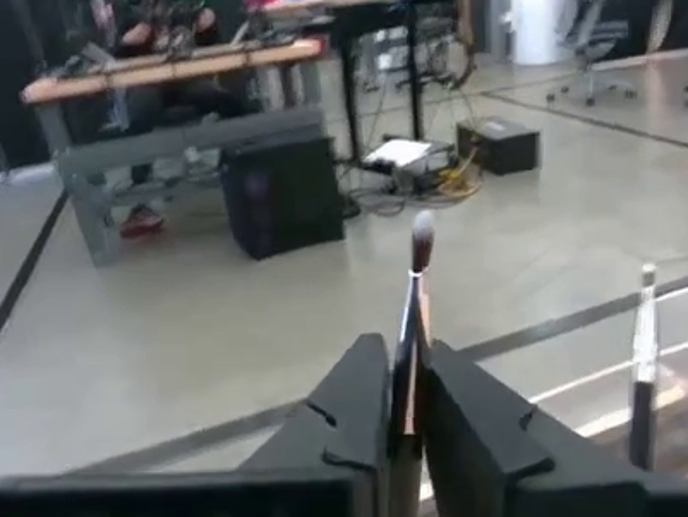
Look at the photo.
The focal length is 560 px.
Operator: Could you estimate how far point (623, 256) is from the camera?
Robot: 2.06 metres
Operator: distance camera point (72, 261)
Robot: 2.71 metres
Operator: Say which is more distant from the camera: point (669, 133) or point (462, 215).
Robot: point (669, 133)
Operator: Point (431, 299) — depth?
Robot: 1.98 metres
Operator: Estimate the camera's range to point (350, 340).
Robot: 1.80 metres
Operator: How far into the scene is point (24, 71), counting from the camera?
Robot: 3.96 metres
